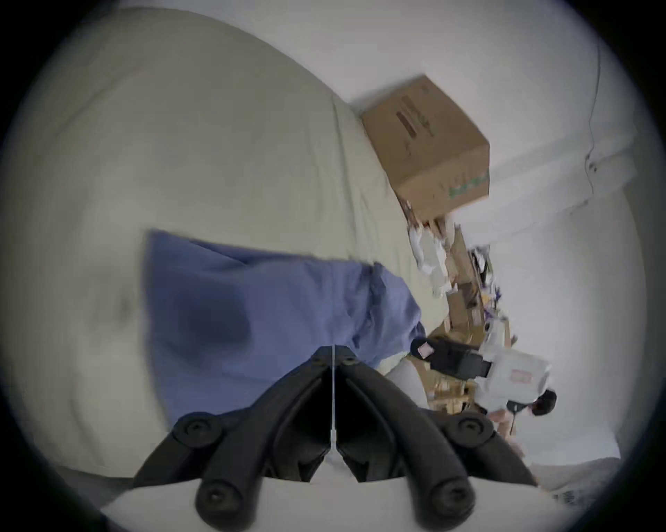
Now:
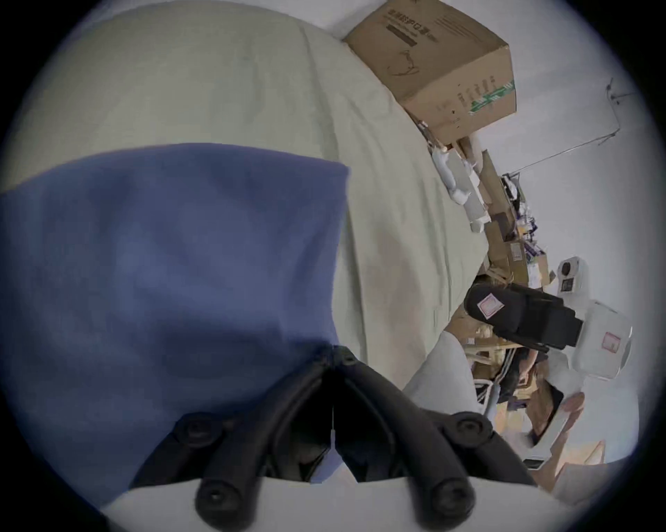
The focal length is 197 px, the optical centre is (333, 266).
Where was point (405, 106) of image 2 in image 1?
[396, 190]
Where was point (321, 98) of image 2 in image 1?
[352, 200]
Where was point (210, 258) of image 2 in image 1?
[316, 285]
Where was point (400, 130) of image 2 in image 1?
[390, 218]
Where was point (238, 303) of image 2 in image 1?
[324, 305]
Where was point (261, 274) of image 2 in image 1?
[331, 296]
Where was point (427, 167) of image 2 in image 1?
[403, 246]
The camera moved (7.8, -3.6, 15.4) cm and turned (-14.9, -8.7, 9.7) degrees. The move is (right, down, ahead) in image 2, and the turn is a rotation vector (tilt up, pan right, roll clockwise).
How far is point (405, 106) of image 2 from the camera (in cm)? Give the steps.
In image 1: (396, 190)
Lens distortion: too large to triangulate
Depth ≈ 50.1 cm
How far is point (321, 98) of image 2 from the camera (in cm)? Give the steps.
In image 1: (352, 200)
Lens distortion: too large to triangulate
Depth ≈ 18.7 cm
